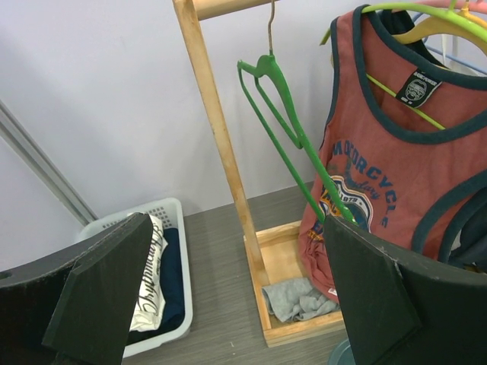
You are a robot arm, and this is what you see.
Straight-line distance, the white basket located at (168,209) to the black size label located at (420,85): 59.9cm.
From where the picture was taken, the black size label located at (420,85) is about 36.5cm away.
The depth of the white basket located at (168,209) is 76.0cm.
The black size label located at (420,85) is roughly 3.6cm across.
